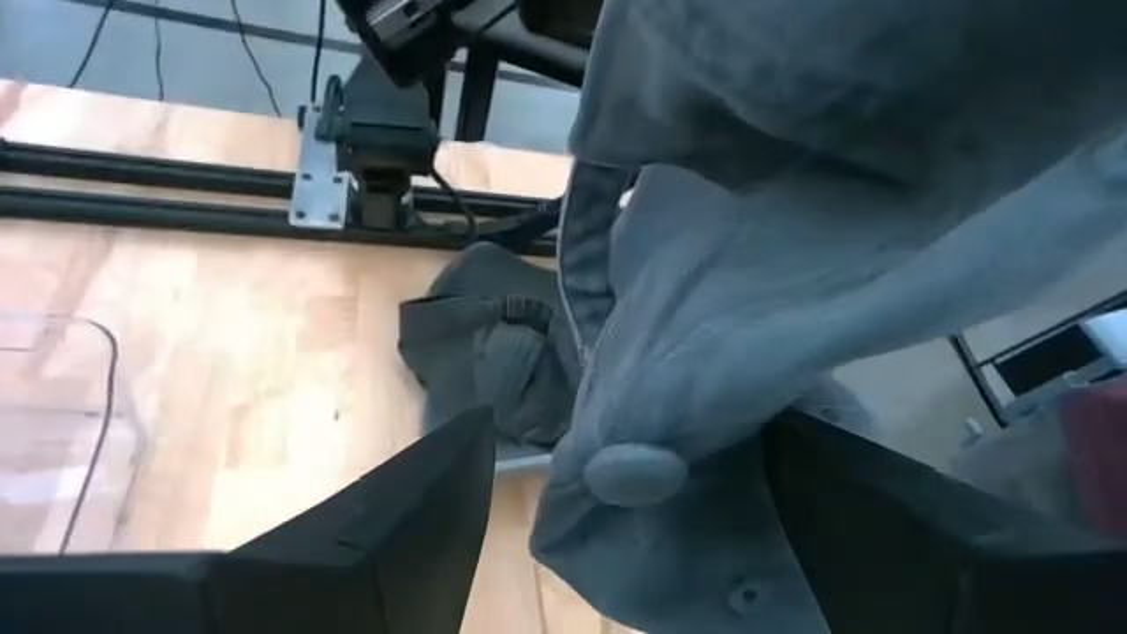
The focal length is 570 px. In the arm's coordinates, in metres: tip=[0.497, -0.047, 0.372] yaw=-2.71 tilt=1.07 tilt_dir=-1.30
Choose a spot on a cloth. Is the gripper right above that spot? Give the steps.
Cloth: pixel (874, 141)
Where the gripper would land: (621, 423)
Gap right in the picture: about 0.021 m
Gap up in the picture: about 0.020 m
Picture right, in the arm's axes = (cos(yaw), sin(yaw)) = (cos(-2.71), sin(-2.71)) = (-0.908, -0.418)
Picture up, in the arm's axes = (-sin(yaw), cos(yaw)) = (0.418, -0.908)
Move = gap right * picture right + gap up * picture up = 0.021 * (-0.908, -0.418) + 0.020 * (0.418, -0.908) = (-0.011, -0.027) m
Goal = tip + move = (0.497, -0.047) + (-0.011, -0.027) = (0.486, -0.074) m
Distance to move = sqrt((-0.011)^2 + (-0.027)^2) = 0.029 m
Lined up (within 0.02 m)? 0.029 >= 0.02, so no
